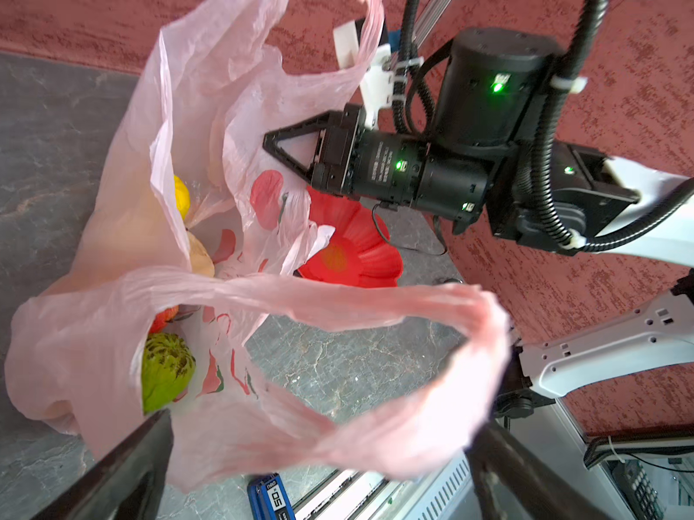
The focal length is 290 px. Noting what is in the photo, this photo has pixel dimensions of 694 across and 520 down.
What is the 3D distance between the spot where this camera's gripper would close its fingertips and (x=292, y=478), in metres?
0.332

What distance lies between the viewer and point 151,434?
0.257 feet

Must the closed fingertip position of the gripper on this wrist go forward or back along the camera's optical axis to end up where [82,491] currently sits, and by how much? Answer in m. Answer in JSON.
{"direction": "back", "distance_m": 0.036}

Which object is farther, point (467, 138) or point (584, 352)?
point (584, 352)

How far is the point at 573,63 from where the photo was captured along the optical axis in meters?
0.177

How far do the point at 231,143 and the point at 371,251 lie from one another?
15.27 inches

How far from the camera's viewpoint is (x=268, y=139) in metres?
0.280

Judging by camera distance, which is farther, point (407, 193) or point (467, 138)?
point (407, 193)

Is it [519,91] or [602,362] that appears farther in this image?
[602,362]

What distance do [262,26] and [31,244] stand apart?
0.349 meters

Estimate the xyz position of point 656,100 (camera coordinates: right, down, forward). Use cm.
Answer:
(54.4, -26.5, 57.9)

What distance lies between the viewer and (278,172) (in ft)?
0.929

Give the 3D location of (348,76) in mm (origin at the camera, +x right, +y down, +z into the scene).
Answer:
(0, -145, 246)

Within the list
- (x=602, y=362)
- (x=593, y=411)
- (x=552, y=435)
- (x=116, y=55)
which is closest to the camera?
(x=602, y=362)

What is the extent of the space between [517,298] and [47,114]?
996mm

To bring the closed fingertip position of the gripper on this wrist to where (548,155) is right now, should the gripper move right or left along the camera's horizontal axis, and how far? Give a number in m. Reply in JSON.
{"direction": "right", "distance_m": 0.139}

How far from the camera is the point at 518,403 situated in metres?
0.473

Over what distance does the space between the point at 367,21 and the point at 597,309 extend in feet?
2.413

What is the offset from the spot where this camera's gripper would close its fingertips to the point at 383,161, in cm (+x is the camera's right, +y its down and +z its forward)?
(3.8, -12.6, 15.0)

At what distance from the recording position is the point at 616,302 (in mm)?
664

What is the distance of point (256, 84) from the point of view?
0.271m

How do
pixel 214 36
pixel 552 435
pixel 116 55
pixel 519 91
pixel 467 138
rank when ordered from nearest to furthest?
pixel 519 91 → pixel 467 138 → pixel 214 36 → pixel 116 55 → pixel 552 435

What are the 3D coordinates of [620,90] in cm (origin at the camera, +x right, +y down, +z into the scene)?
(50.8, -29.9, 60.5)

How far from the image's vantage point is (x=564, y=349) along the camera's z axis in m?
0.424

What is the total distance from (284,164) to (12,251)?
1.072 ft

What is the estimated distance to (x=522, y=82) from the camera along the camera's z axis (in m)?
0.189

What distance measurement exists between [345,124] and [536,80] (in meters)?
0.125
